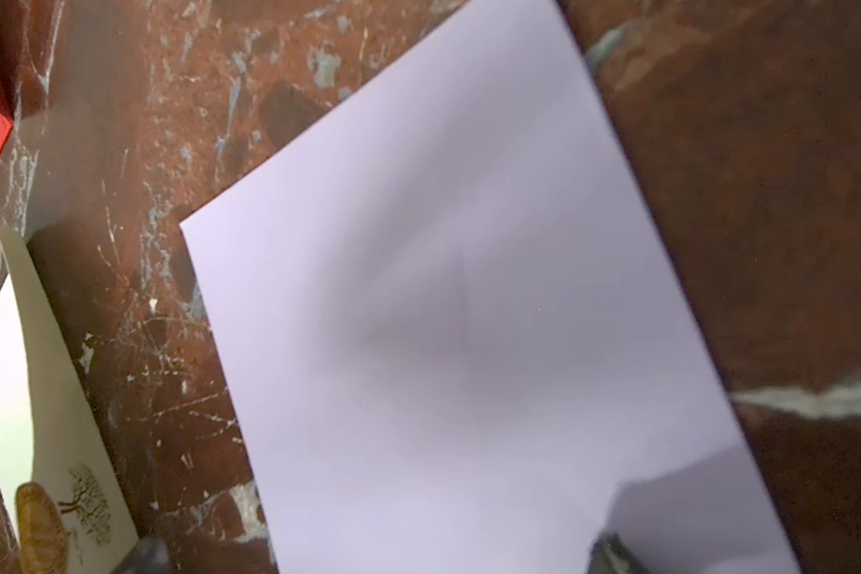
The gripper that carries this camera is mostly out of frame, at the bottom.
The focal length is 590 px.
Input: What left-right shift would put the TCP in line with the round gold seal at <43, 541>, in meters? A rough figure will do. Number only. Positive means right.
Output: -0.08
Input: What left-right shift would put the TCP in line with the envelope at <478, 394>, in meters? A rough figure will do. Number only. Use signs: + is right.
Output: +0.02
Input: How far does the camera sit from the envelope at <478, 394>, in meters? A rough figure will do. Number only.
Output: 0.11
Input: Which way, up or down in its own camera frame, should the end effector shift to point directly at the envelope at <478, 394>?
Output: up
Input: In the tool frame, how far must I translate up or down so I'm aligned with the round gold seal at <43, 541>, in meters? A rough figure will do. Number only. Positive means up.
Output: -0.04
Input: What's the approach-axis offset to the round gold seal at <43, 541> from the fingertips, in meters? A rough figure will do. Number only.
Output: 0.04
